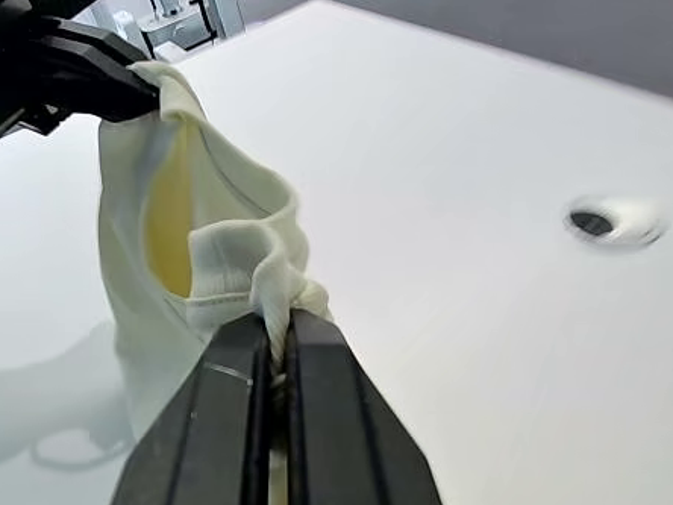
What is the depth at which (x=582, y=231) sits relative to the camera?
1.097ft

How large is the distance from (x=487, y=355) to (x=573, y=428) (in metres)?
0.055

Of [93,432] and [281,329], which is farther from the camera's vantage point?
[93,432]

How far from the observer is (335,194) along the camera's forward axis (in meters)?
0.420

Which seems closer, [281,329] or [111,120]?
[281,329]

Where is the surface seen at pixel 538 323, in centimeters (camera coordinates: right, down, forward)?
(11.8, 4.3, 28.4)

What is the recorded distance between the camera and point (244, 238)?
9.8 cm

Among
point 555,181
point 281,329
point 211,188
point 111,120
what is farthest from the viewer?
point 555,181

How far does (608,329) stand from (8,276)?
0.482m

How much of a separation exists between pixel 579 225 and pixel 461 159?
119 millimetres

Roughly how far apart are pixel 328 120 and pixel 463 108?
5.50 inches

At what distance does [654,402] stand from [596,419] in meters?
0.029

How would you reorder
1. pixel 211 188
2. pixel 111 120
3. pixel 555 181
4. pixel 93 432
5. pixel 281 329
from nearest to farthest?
pixel 281 329 < pixel 211 188 < pixel 111 120 < pixel 93 432 < pixel 555 181

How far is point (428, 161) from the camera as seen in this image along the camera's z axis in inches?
17.04

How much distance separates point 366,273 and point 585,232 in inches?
5.78

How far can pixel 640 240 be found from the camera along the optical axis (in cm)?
32.0

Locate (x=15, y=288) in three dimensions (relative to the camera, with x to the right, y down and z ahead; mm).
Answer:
(-293, 32, 391)

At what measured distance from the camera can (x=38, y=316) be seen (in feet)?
1.177

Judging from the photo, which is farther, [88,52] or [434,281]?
[434,281]

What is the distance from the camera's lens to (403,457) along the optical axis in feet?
0.206

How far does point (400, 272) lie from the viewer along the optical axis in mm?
334

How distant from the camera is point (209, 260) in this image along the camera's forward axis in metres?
0.099

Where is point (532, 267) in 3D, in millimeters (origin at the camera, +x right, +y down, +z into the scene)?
(126, 11, 317)
